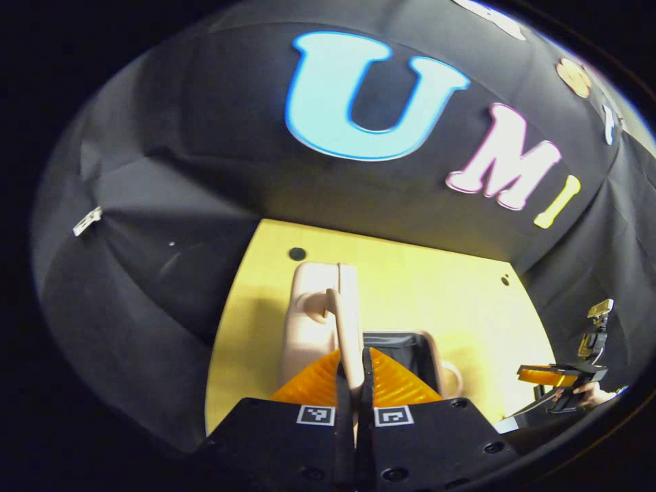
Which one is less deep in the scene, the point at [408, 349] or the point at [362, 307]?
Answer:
the point at [408, 349]
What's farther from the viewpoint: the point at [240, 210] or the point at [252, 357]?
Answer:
the point at [240, 210]
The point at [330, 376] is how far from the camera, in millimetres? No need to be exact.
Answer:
93 mm
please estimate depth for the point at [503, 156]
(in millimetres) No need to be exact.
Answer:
377 mm
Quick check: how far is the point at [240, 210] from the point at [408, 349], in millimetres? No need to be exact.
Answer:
613 mm
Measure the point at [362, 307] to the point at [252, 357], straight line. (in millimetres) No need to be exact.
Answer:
313 mm
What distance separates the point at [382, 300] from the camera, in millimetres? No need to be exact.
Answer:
577 mm
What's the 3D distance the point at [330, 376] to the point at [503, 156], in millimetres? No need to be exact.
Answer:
615 mm
